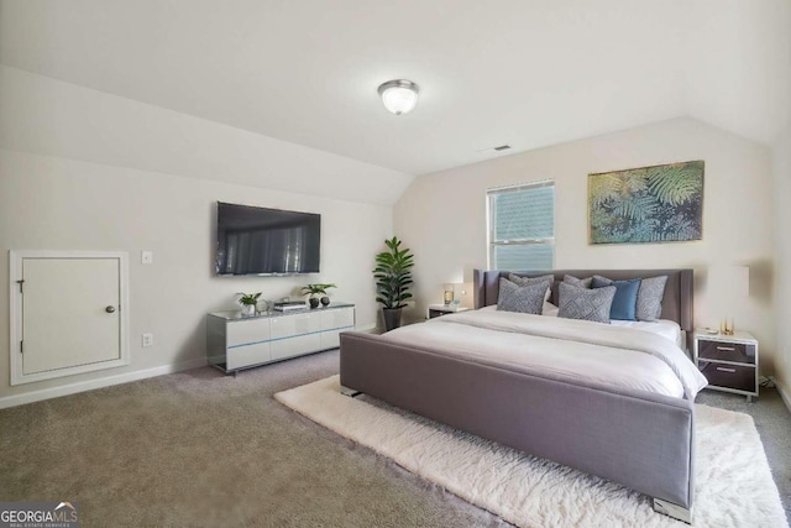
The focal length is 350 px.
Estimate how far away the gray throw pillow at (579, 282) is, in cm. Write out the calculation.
Endpoints: (562, 280), (591, 282)
Physical size ≈ 30.4 cm
Size in pixels = √((591 - 562)² + (282 - 280)²) = 29 px
Distance = focal length × physical size / size in pixels = 350 × 30.4 / 29 = 366.9 cm
